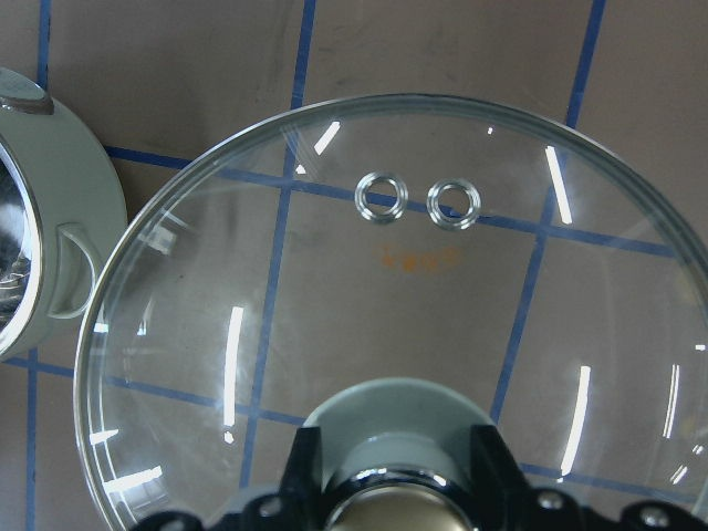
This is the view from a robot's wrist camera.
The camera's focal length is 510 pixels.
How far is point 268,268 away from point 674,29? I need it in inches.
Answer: The vector from point 268,268 to point 674,29 has a length of 15.4 inches.
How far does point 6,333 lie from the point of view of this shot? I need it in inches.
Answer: Measured from the camera, point 6,333 is 15.4 inches away.
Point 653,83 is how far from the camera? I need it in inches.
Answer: Point 653,83 lies at roughly 16.8 inches from the camera.
